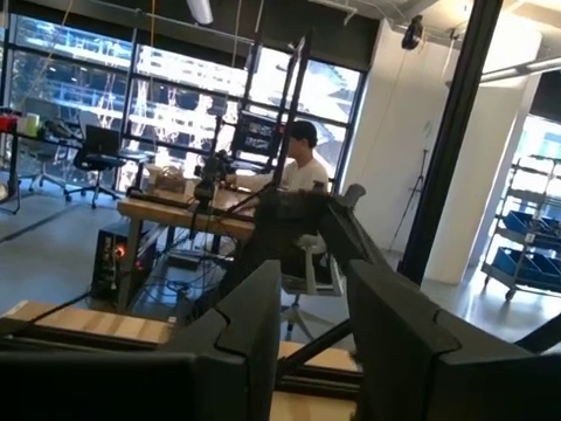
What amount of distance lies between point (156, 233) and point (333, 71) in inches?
124.60

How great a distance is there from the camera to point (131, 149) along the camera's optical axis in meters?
4.405

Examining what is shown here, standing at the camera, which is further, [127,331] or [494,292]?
[494,292]

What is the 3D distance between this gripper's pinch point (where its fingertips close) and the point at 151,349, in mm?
732

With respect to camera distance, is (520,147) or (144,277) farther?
(520,147)

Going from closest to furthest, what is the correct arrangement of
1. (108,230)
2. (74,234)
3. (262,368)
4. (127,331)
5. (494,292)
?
1. (262,368)
2. (127,331)
3. (108,230)
4. (74,234)
5. (494,292)

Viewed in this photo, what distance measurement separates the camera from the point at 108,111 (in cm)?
436.5

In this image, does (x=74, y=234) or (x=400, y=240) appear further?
(x=400, y=240)

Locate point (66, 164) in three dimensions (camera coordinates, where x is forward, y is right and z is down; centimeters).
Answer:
(424.6, -241.4, -51.9)

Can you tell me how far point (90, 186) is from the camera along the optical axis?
4.394m

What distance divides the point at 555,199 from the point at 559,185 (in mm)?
259

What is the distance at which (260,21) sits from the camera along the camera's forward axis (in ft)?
14.400

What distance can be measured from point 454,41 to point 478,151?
4.489ft

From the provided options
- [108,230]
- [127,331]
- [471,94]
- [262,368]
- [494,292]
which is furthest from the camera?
[494,292]

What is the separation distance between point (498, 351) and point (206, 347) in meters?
0.046

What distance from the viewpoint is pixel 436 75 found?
449.1 cm

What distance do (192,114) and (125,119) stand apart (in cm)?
77.3

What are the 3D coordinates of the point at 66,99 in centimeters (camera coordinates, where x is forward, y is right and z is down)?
(432.1, -245.7, -126.4)

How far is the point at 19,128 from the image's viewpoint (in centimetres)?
373.7

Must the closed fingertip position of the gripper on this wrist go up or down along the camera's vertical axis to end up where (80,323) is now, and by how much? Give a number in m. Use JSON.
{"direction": "down", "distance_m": 0.216}

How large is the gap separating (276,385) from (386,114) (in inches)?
171.95

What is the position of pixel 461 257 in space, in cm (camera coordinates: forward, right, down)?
(443.3, 212.7, 55.9)

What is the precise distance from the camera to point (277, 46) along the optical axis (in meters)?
4.439

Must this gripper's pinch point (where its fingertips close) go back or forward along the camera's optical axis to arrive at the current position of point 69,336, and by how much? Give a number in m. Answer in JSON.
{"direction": "forward", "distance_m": 0.609}

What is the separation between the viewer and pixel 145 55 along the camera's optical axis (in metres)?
4.340

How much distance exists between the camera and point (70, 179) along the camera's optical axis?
4.321 m

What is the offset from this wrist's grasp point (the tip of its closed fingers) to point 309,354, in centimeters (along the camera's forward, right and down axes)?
(61.1, 4.4, 25.6)
